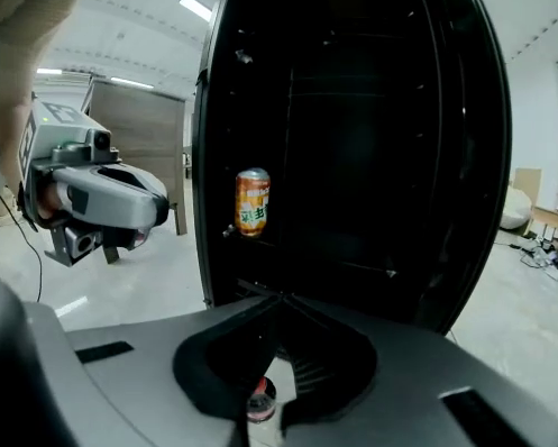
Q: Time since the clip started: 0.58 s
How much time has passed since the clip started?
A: 0.58 seconds have passed since the clip started.
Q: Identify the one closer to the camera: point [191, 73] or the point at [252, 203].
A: The point at [252, 203]
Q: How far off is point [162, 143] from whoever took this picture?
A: Around 27.6 inches
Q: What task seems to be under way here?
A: It looks like grippers are being used to pick up or place drinks in a dark cabinet.
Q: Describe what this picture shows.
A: A wide-angle view from a gripper shows an orange drink can inside a black cabinet-like space, with another gripper device on the left and a bright room with a pale floor around it.
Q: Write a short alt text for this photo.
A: Gripper-camera view of an orange can in a dark, open cabinet.
